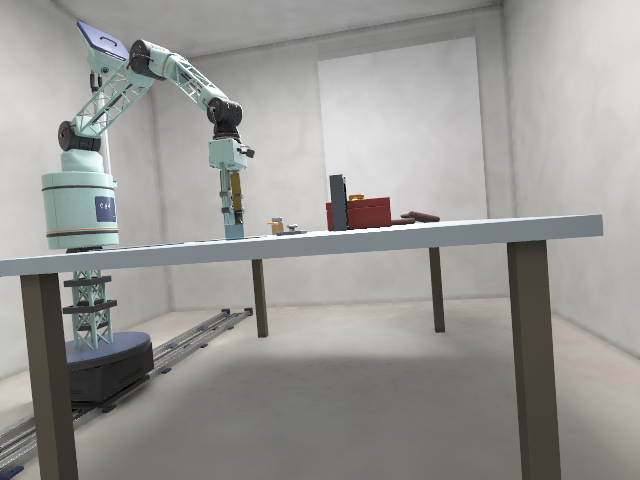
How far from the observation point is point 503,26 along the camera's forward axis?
128.68 inches

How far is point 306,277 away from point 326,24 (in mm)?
2312

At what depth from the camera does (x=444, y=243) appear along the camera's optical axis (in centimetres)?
74.0

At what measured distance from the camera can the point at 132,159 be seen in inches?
138.60

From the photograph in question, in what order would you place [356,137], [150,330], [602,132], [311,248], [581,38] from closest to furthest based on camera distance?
1. [311,248]
2. [602,132]
3. [581,38]
4. [150,330]
5. [356,137]

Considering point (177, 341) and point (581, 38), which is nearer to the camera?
point (581, 38)

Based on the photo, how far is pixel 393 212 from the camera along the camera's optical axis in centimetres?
347.3

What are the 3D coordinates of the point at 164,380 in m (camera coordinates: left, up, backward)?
(0.825, -0.746, -2.009)

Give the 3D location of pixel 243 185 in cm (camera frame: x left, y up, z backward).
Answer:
(75.6, 53.9, -374.3)

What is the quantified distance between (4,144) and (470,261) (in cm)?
355.0

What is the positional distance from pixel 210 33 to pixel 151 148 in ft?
4.108

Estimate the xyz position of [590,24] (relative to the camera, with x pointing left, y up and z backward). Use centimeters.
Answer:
(-141.3, 112.5, -197.8)

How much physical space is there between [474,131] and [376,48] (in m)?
1.167

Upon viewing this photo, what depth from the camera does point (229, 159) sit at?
1166 millimetres

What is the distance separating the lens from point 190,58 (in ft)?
12.419

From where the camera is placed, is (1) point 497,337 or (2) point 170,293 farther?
(2) point 170,293

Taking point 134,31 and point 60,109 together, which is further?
point 134,31

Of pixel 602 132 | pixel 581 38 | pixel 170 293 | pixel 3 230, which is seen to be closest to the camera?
pixel 602 132

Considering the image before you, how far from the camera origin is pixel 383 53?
11.254ft

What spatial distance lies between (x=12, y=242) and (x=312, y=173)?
7.621 ft

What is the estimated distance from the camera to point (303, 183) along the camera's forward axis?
3636 millimetres

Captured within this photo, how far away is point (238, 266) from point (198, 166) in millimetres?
1087

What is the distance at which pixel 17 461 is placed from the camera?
4.242 feet
